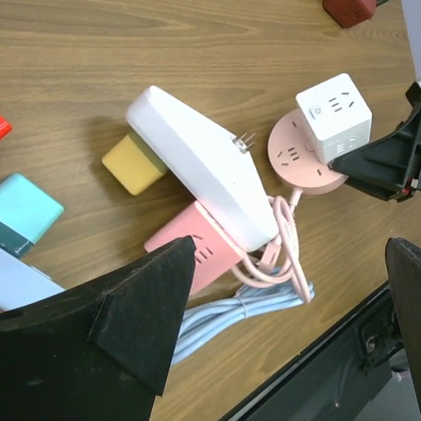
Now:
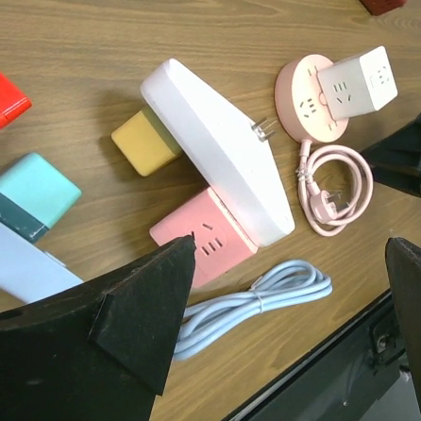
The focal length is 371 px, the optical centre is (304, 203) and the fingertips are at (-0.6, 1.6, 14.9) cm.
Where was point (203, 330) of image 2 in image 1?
[189, 337]
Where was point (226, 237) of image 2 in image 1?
[215, 245]
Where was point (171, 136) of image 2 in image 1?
[156, 156]
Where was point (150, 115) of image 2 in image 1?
[136, 139]
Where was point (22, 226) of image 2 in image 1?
[8, 242]
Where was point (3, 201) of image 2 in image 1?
out of view
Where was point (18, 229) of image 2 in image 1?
[3, 246]
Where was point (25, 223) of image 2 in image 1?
[10, 239]
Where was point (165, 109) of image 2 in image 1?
[149, 133]
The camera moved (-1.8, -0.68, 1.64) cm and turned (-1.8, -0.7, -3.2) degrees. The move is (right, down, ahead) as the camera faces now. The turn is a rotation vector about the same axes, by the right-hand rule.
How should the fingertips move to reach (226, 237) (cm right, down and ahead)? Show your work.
Match in image 1: (215, 245)
Lens distortion: small
Without the rotation = (215, 245) rotated by (1.8, 0.7, 3.2) degrees = (218, 228)
Shift in y = 228 - 237 = -9 px, too small to triangulate
Estimated depth ~ 27.1 cm
Right of the camera = (x - centre x) * depth / focal length = (226 - 304) * 27.1 / 371 = -5.7 cm
Down from the camera = (y - centre y) * depth / focal length = (237 - 203) * 27.1 / 371 = 2.5 cm
Offset = (right, down, depth) - fingertips = (-5.7, 2.5, 27.1) - (-0.6, 1.6, 14.9) = (-5.1, 0.9, 12.2) cm
Between the fingers? no
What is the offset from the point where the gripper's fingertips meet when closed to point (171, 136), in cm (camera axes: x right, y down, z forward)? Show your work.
Match in image 1: (156, 156)
Lens distortion: small
Without the rotation = (156, 156) rotated by (1.8, 0.7, 3.2) degrees = (164, 136)
Shift in x = 164 - 171 = -7 px, too small to triangulate
Estimated depth ~ 27.3 cm
Right of the camera = (x - centre x) * depth / focal length = (171 - 304) * 27.3 / 371 = -9.8 cm
Down from the camera = (y - centre y) * depth / focal length = (136 - 203) * 27.3 / 371 = -4.9 cm
Offset = (right, down, depth) - fingertips = (-9.8, -4.9, 27.3) - (-0.6, 1.6, 14.9) = (-9.2, -6.5, 12.4) cm
Between the fingers? no
